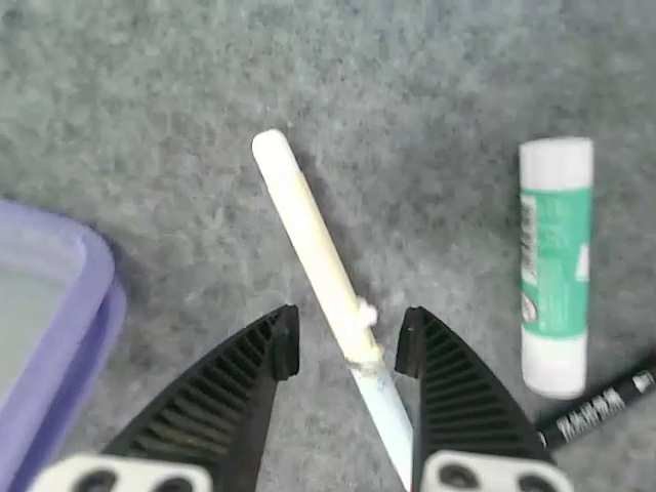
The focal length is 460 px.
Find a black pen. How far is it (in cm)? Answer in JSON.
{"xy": [600, 405], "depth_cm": 17.1}
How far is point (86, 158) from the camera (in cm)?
15.0
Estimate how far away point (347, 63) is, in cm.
14.4
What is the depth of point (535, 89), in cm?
14.7
